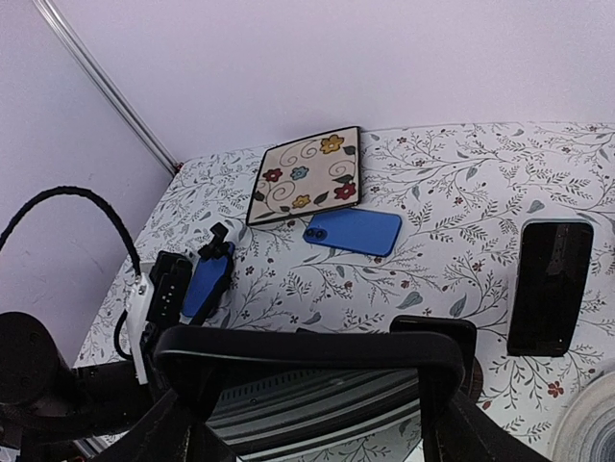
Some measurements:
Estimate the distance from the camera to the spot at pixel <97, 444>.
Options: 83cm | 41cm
41cm
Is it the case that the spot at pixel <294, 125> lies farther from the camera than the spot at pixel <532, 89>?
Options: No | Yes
Yes
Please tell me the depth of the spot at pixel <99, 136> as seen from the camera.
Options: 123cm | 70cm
70cm
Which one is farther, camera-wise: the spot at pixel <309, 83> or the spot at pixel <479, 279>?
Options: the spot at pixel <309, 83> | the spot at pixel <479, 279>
the spot at pixel <309, 83>
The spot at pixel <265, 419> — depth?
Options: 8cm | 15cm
8cm
